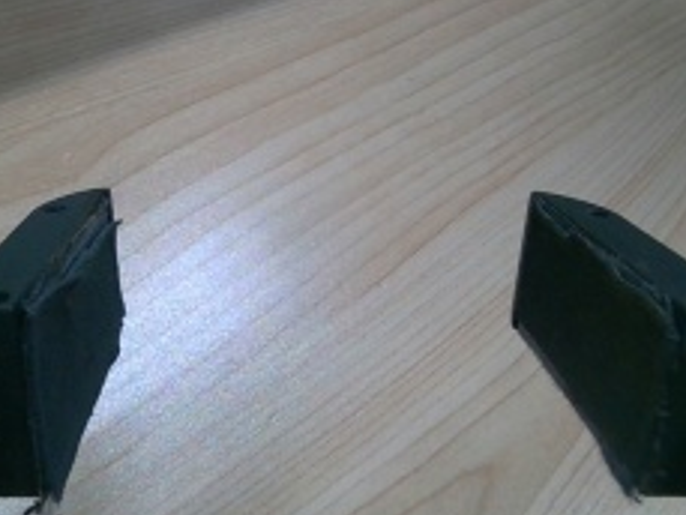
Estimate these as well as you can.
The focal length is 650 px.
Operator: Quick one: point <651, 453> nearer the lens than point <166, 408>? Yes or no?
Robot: yes
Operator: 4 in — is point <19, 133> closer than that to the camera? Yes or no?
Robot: no
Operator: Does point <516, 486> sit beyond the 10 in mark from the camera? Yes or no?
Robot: no
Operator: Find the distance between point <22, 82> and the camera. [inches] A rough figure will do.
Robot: 7 in
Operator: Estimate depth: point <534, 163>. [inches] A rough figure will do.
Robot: 9 in
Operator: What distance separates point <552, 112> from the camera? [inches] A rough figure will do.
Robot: 10 in
